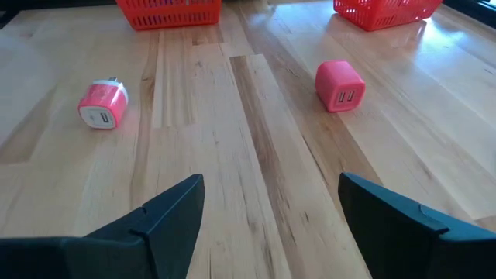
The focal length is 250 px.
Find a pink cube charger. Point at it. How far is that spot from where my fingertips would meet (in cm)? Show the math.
Where the fingertips would meet: pixel (277, 182), depth ≈ 10.9 cm
Pink cube charger: pixel (102, 105), depth ≈ 20.7 cm
Forward = object depth - fingertip depth = 20.7 - 10.9 = 9.8 cm
Right of the fingertips ≈ -13.5 cm
Down from the fingertips ≈ -4.6 cm
Total distance = √(forward² + right² + down²) = √(9.8² + (-13.5)² + (-4.6)²) = 17.3 cm
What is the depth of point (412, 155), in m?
0.21
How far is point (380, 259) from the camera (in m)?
0.08
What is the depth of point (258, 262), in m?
0.15
